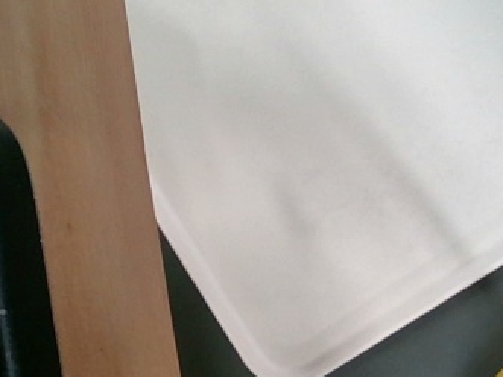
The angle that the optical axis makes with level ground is 65°.
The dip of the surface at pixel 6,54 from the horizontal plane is 88°.
